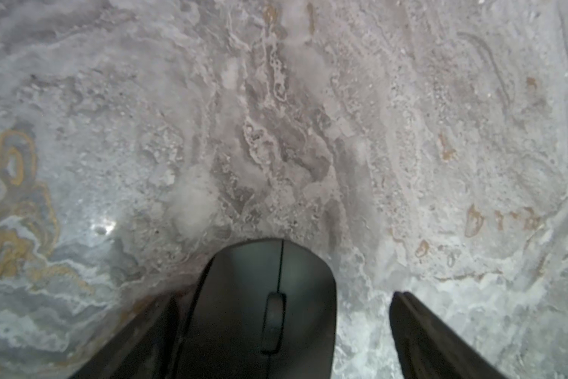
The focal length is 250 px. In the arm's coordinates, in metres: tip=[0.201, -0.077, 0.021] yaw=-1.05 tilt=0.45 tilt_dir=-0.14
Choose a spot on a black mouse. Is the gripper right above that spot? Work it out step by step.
Black mouse: at (261, 319)
Where the gripper would land: (284, 302)
Offset right in the picture ≈ -0.011 m
Offset up in the picture ≈ -0.001 m
Picture right, in the arm's axes = (cos(yaw), sin(yaw)) = (cos(-1.05), sin(-1.05)) = (0.498, -0.867)
Picture up, in the arm's axes = (-sin(yaw), cos(yaw)) = (0.867, 0.498)
Move = offset right × picture right + offset up × picture up = -0.011 × (0.498, -0.867) + (-0.001) × (0.867, 0.498) = (-0.006, 0.009) m
Target = tip + move = (0.201, -0.077) + (-0.006, 0.009) = (0.195, -0.068) m
Length of the move = √((-0.006)² + 0.009²) = 0.011 m
Lined up (within 0.02 m)? 0.011 < 0.02, so yes
